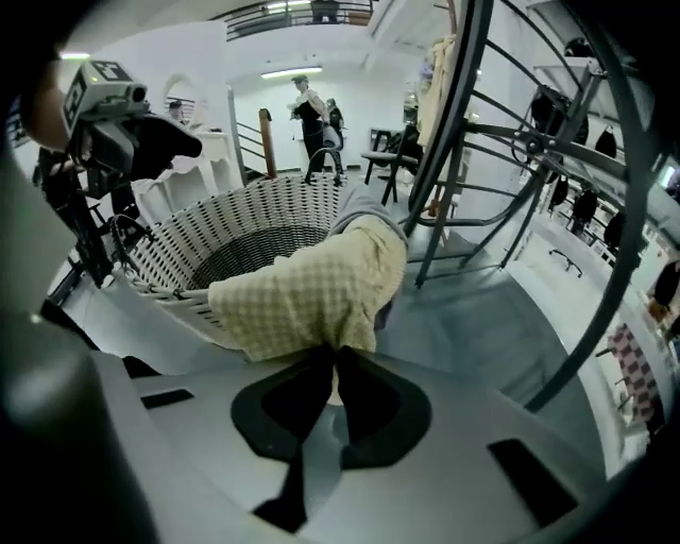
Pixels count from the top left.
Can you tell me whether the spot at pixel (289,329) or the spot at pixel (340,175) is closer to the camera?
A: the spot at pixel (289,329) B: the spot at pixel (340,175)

A

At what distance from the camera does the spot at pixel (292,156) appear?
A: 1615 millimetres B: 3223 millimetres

B

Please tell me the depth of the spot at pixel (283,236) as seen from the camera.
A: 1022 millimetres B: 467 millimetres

B

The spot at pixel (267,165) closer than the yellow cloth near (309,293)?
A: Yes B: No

B

